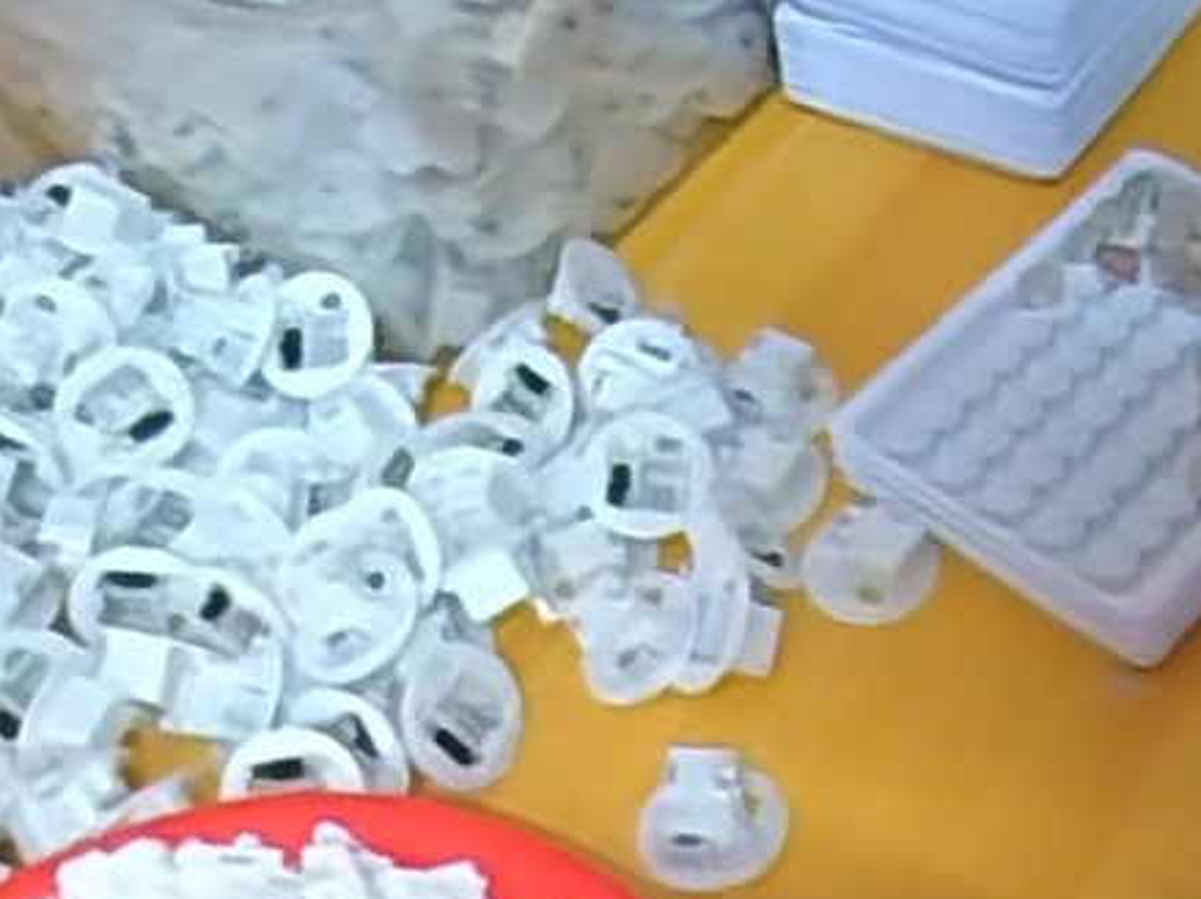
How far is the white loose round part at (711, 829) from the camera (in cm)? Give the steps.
Opposite edges: (635, 821), (789, 821)
Actual span: about 3.4 cm
Span in pixels = 789 - 635 = 154 px
Focal length: about 2000 px
Distance from the camera = focal length * actual span / span in pixels = 2000 * 3.4 / 154 = 44.2 cm
